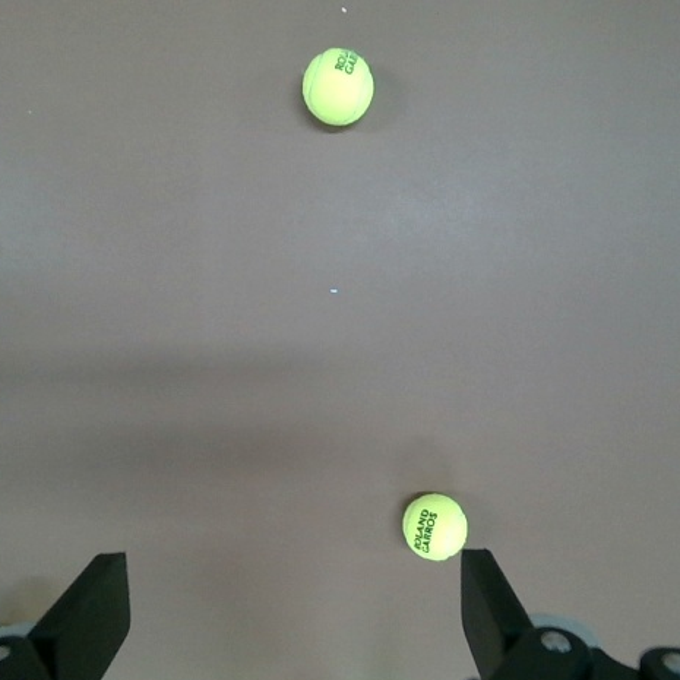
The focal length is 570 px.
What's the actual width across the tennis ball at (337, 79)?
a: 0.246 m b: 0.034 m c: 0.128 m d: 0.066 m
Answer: d
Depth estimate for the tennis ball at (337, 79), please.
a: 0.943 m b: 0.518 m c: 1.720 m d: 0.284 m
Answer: b
